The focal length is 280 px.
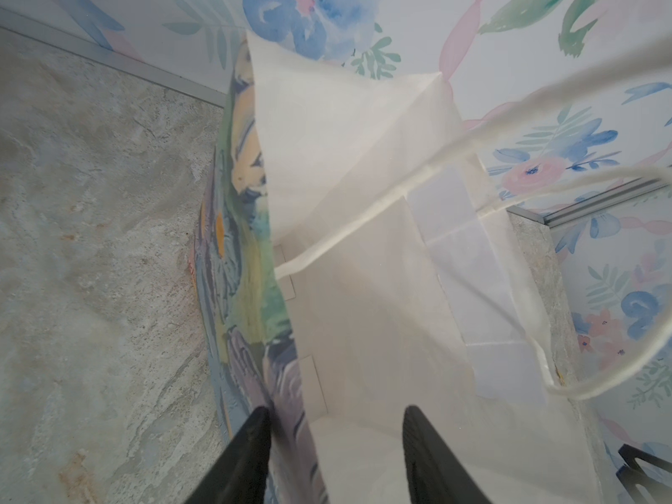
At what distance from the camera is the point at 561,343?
629 mm

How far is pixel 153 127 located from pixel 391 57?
0.31 meters

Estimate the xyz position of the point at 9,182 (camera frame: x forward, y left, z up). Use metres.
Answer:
(0.267, 0.303, 0.060)

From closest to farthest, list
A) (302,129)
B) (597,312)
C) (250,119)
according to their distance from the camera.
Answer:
(250,119) → (302,129) → (597,312)

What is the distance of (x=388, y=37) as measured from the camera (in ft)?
1.18

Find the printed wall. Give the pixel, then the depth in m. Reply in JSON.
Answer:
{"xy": [414, 38], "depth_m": 0.360}

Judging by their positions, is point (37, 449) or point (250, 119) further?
point (37, 449)

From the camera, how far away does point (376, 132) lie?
0.17 meters

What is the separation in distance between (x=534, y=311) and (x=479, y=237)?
0.167 feet

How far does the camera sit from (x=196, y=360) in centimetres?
29.5

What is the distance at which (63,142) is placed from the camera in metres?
0.30

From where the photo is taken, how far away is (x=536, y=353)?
6.06 inches

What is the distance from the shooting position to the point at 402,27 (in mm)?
348

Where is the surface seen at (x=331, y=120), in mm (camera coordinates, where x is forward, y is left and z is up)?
(147, 2, 63)

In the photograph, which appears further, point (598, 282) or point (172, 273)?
point (598, 282)

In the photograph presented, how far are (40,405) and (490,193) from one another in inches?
14.69

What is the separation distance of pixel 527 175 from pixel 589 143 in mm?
112

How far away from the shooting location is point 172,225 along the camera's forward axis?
32.2cm
